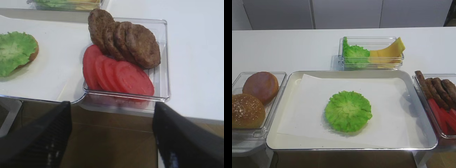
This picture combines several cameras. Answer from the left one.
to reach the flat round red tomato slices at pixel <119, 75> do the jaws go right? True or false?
true
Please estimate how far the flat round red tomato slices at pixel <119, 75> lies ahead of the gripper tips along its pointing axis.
The flat round red tomato slices at pixel <119, 75> is 151 millimeters ahead.
